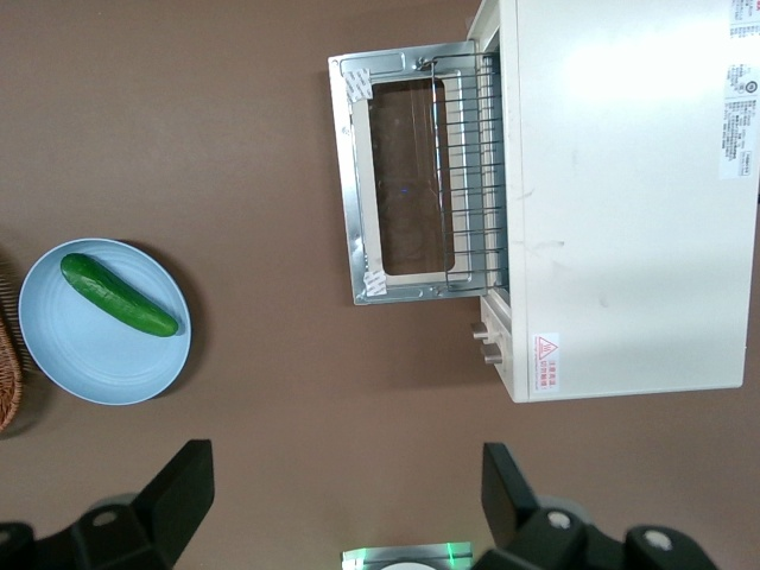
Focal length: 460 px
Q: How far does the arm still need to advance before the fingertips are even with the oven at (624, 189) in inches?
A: around 8.9 in
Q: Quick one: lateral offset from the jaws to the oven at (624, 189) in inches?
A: 7.9 in to the right
